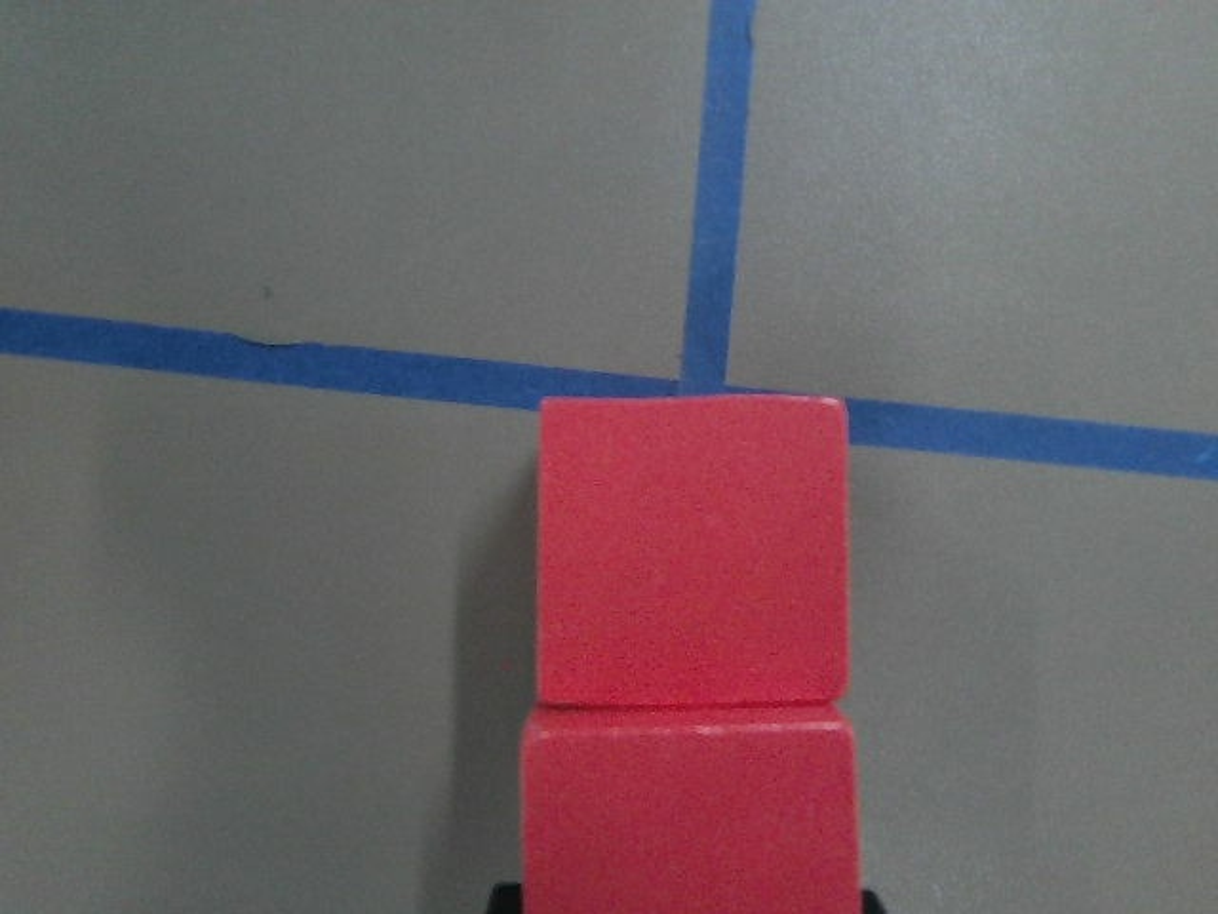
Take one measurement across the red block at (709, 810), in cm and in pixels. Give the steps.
Real span ~ 5.0 cm
Edges: (524, 812), (855, 810)
Span in pixels = sqrt((855 - 524)**2 + (812 - 810)**2) = 331 px
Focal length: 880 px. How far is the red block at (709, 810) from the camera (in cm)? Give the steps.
Depth = focal length * real span / span in pixels = 880 * 5.0 / 331 = 13.3 cm
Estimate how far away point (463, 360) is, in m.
0.192
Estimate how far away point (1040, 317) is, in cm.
19.0
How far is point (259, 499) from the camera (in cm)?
19.2
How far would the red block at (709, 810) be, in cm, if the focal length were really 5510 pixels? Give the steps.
Depth = focal length * real span / span in pixels = 5510 * 5.0 / 331 = 83.2 cm
